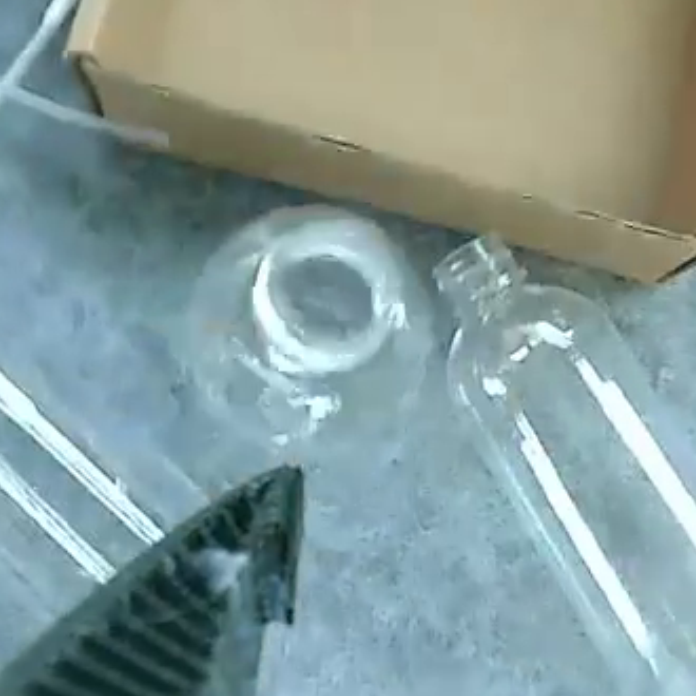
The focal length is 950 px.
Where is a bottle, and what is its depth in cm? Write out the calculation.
Location: (682, 614)
Opposite edges: (524, 520), (669, 431)
Size in pixels = sqrt((669 - 524)**2 + (520 - 431)**2) = 170 px
Real size ~ 4.4 cm
Distance from the camera = focal length * real size / size in pixels = 950 * 4.4 / 170 = 24.6 cm
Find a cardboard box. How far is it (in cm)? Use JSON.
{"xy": [505, 26], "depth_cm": 26.3}
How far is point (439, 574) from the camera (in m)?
0.228
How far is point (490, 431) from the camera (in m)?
0.237
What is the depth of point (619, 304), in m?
0.249
